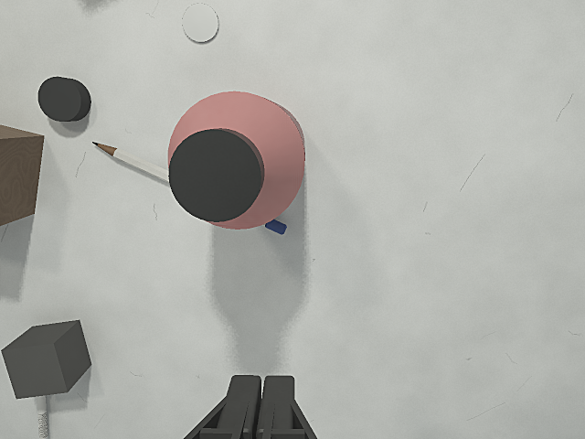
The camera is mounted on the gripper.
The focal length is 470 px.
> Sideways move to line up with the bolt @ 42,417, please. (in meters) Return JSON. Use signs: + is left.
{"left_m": 0.178}
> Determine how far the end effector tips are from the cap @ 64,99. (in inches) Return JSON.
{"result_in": 9.4}
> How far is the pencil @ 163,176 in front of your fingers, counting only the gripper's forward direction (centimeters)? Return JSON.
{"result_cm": 18.3}
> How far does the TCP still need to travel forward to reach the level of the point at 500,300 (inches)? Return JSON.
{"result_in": 7.6}
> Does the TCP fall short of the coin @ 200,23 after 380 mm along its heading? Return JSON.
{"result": false}
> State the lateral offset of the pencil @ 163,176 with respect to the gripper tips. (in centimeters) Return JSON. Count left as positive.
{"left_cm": 7.9}
